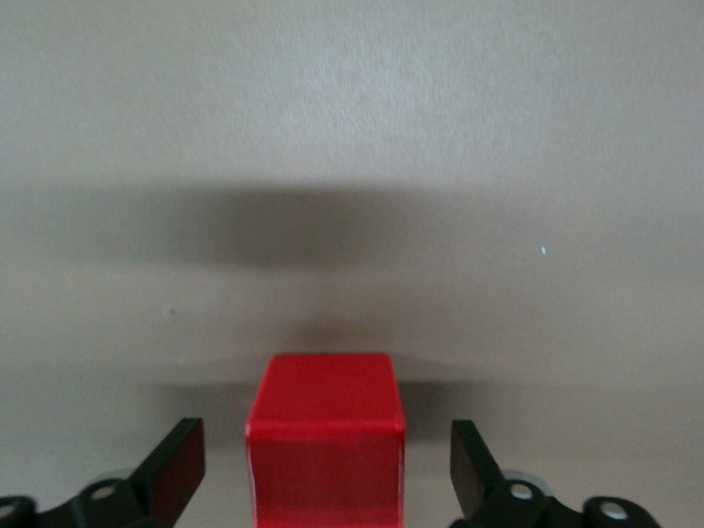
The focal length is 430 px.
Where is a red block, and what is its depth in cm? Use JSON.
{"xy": [326, 426], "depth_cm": 12.9}
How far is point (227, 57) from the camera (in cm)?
15.1
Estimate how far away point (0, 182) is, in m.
0.160
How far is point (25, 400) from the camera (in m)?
0.182
